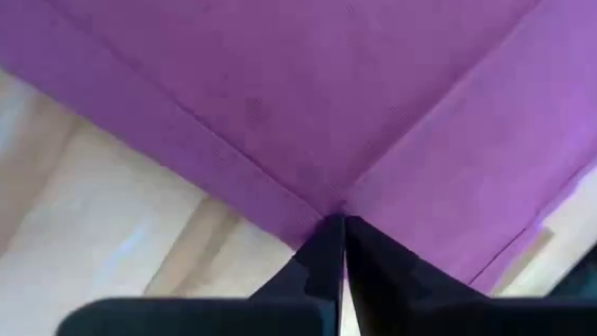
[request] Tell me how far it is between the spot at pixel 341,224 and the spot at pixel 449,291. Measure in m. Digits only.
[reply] 0.039
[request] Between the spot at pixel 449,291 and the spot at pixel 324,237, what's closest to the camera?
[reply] spot at pixel 449,291
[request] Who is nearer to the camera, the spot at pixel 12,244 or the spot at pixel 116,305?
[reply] spot at pixel 116,305
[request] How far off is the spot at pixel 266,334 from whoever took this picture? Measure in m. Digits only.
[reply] 0.035
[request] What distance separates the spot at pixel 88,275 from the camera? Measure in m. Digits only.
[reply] 0.085
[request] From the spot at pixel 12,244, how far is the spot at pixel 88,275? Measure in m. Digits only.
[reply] 0.017
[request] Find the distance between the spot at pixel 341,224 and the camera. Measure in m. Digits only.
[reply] 0.095
